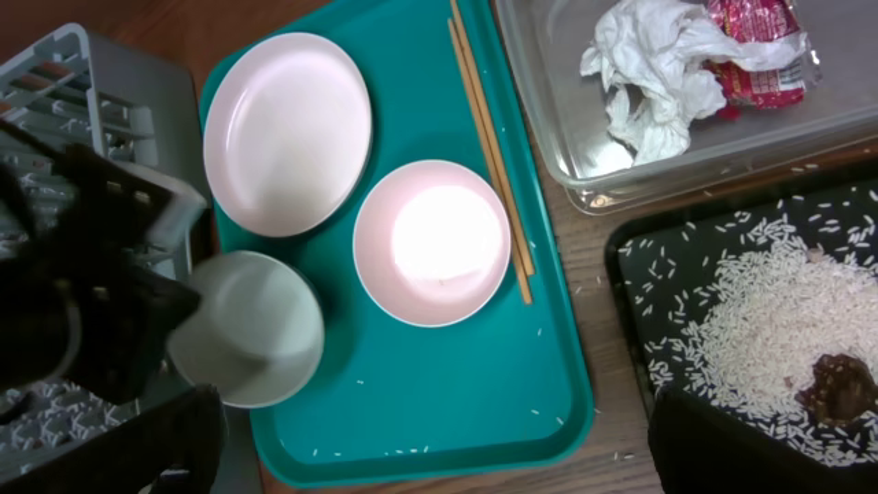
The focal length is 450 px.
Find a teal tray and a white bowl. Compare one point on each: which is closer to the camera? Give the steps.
Teal tray: pixel (471, 404), depth ≈ 35.3 cm
White bowl: pixel (244, 347), depth ≈ 40.1 cm
Depths: 35.3 < 40.1
Answer: teal tray
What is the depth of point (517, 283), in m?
0.34
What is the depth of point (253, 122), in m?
0.43
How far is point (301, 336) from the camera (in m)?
0.39
